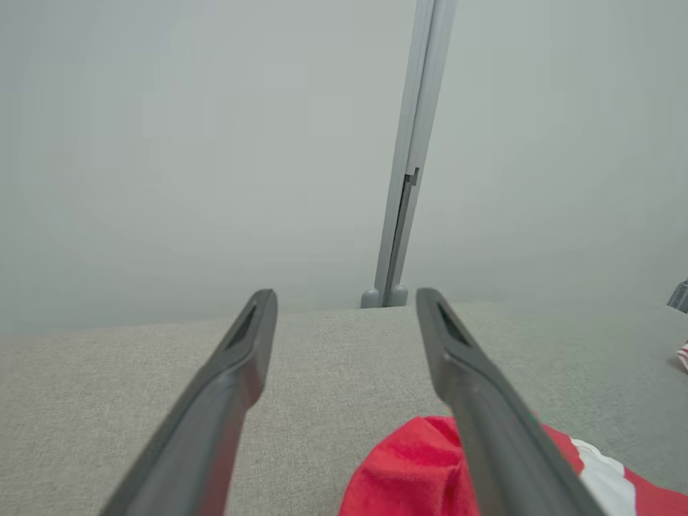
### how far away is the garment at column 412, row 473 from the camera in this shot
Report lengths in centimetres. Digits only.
17.9

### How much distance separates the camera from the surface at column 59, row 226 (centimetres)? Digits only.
53.5

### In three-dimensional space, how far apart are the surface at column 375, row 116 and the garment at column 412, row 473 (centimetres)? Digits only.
55.2

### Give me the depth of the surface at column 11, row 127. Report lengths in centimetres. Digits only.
45.6

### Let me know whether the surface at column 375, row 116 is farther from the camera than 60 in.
No.

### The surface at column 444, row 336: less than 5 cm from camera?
No.

